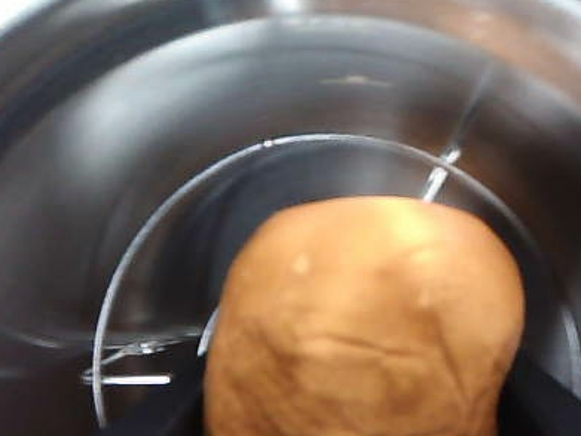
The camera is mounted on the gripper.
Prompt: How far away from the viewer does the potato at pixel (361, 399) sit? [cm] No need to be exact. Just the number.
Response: 9

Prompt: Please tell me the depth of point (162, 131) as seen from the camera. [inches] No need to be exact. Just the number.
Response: 5

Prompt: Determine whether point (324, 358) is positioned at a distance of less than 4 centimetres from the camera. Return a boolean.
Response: false

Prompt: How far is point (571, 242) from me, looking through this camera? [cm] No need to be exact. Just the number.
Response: 13

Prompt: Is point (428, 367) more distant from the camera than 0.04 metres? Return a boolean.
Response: true

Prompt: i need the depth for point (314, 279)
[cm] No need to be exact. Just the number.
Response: 9

